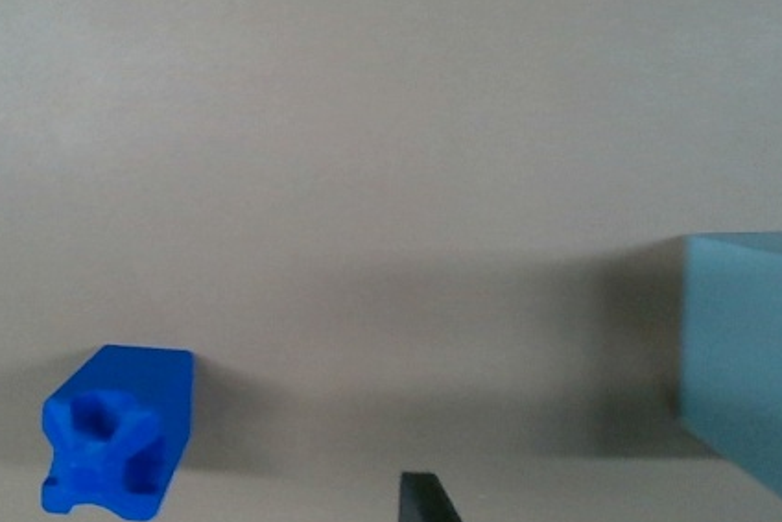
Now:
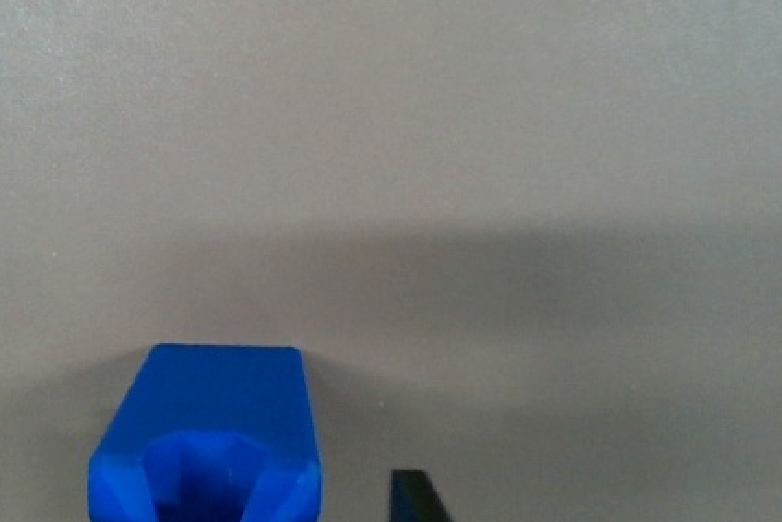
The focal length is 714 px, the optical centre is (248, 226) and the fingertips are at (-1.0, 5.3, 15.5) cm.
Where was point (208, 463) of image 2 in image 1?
[110, 408]
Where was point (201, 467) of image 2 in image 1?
[106, 411]
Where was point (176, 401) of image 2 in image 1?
[99, 376]
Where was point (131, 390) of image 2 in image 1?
[77, 370]
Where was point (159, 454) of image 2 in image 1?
[82, 402]
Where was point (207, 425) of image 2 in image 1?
[113, 388]
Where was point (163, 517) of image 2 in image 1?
[78, 431]
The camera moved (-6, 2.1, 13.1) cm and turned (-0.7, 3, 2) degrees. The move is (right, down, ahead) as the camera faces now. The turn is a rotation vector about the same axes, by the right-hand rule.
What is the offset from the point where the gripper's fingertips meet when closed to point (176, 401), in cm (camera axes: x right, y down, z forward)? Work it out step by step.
In image 1: (99, 376)
Lens distortion: small
With the camera's turn undone = (99, 376) rotated by (0.7, -3, -2) degrees = (65, 374)
Disparity in x = 65 − 176 = -111 px
Pixels from centre = 65 − 248 = -183 px
Depth = (focal length × move right − pixels from centre × move ahead) / disparity = (714 × (-6) − (-183) × 13.1) / (-111) = (-4284 − (-2397.3)) / (-111) = -1886.7 / (-111) = 17.0 cm
Right of the camera = (x − centre x) × depth / focal length = (176 − 248) × 17.0 / 714 = -1.7 cm
Down from the camera = (y − centre y) × depth / focal length = (401 − 226) × 17.0 / 714 = 4.2 cm
Offset = (right, down, depth) − fingertips = (-1.7, 4.2, 17.0) − (-1.0, 5.3, 15.5) = (-0.7, -1.1, 1.5) cm
Is that point where the fingertips would close? no
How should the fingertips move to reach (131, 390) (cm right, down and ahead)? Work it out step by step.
In image 1: (77, 370)
Lens distortion: small
With the camera's turn undone = (77, 370) rotated by (0.7, -3, -2) degrees = (42, 369)
Disparity in x = 42 − 131 = -89 px
Pixels from centre = 42 − 248 = -206 px
Depth = (focal length × move right − pixels from centre × move ahead) / disparity = (714 × (-6) − (-206) × 13.1) / (-89) = (-4284 − (-2698.6)) / (-89) = -1585.4 / (-89) = 17.8 cm
Right of the camera = (x − centre x) × depth / focal length = (131 − 248) × 17.8 / 714 = -2.9 cm
Down from the camera = (y − centre y) × depth / focal length = (390 − 226) × 17.8 / 714 = 4.1 cm
Offset = (right, down, depth) − fingertips = (-2.9, 4.1, 17.8) − (-1.0, 5.3, 15.5) = (-1.9, -1.2, 2.3) cm
Is that point where the fingertips would close? no
